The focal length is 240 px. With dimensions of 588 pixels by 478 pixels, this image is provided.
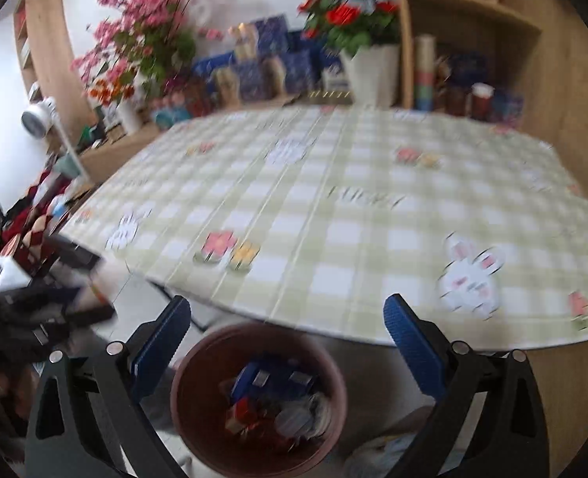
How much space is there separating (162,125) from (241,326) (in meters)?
0.85

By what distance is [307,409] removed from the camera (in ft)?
1.19

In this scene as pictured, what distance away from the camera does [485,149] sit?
0.34 meters

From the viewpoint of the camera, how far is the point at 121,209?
0.38 m

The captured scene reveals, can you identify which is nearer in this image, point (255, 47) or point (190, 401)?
point (190, 401)

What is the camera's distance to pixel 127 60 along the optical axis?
552 mm

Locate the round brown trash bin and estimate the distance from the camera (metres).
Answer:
[193, 403], 0.316 metres

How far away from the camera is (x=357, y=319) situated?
0.19 m

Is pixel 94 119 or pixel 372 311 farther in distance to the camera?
pixel 94 119

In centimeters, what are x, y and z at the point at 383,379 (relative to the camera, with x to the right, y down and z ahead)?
(24.3, 38.2, 54.4)

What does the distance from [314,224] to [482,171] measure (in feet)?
1.00

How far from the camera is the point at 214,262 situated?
25.6 cm

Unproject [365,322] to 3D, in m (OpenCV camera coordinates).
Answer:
(0.059, 0.070, 0.186)

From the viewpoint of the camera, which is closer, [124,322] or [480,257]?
[480,257]

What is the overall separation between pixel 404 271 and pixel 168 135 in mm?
750

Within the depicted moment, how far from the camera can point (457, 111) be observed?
0.51 metres

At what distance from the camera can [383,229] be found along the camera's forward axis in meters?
0.25

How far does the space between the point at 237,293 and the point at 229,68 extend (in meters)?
0.86
